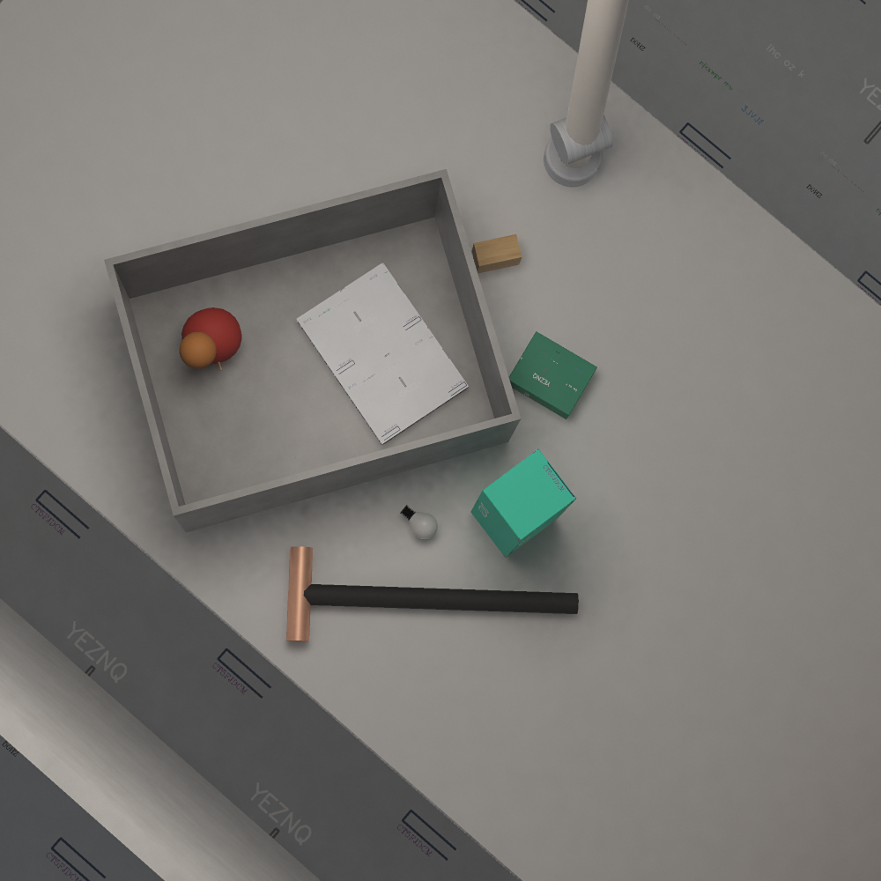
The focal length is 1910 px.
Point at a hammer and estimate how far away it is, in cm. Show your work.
Location: (403, 597)
Opposite edges: (288, 593), (577, 593)
Size in pixels = 577 - 288 = 289 px
Actual size ~ 34.1 cm
Distance = focal length * actual size / size in pixels = 1910 * 34.1 / 289 = 225.4 cm
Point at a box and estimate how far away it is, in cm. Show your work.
Location: (551, 375)
Opposite edges: (521, 357), (582, 393)
Size in pixels = sqrt((582 - 521)**2 + (393 - 357)**2) = 71 px
Actual size ~ 8.4 cm
Distance = focal length * actual size / size in pixels = 1910 * 8.4 / 71 = 226.0 cm
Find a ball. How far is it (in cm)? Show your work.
Location: (197, 350)
Opposite edges: (185, 337), (211, 363)
Size in pixels = sqrt((211 - 185)**2 + (363 - 337)**2) = 37 px
Actual size ~ 4.2 cm
Distance = focal length * actual size / size in pixels = 1910 * 4.2 / 37 = 216.8 cm
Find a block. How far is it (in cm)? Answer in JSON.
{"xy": [496, 254], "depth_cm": 230.4}
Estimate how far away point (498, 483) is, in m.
2.097
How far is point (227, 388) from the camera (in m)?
2.297
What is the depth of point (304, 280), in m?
2.322
